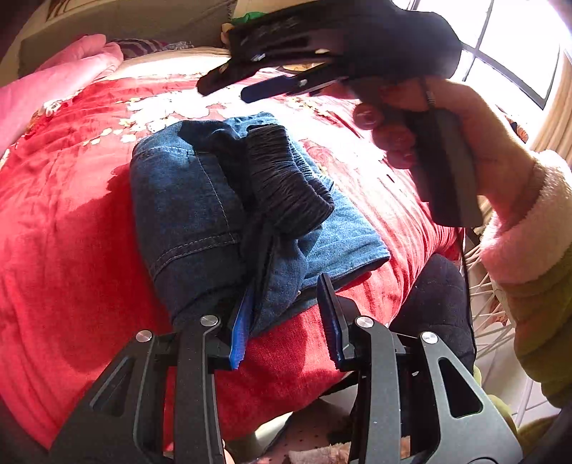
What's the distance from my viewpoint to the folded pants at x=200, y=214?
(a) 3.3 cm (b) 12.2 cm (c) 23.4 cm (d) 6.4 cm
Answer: (b)
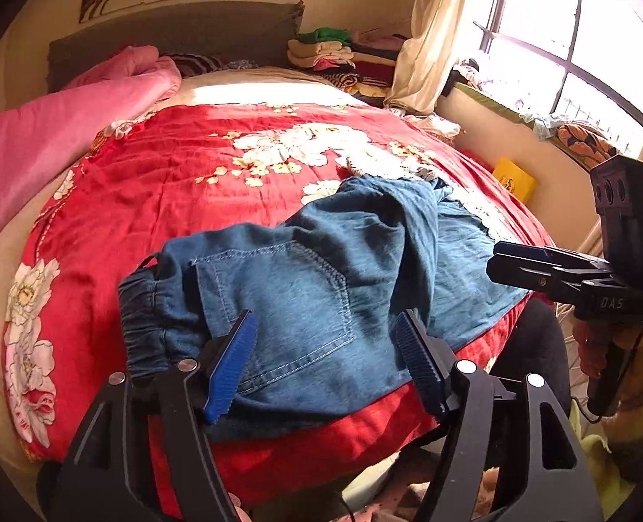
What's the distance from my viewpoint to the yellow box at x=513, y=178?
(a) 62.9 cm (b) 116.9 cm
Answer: (b)
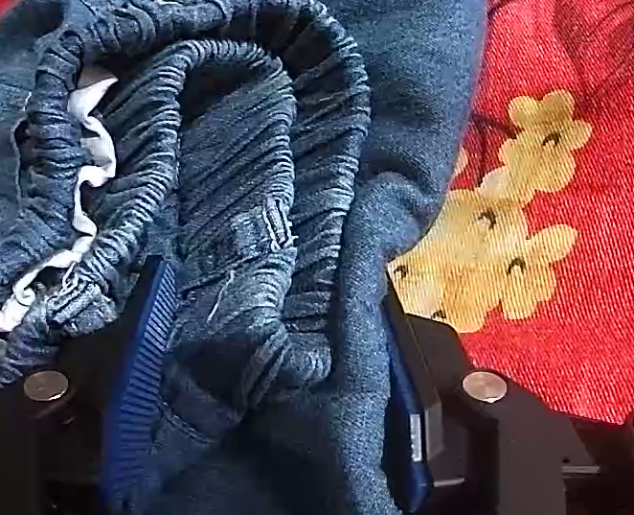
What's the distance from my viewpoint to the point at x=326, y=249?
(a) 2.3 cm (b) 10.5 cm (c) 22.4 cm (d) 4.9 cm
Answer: (b)
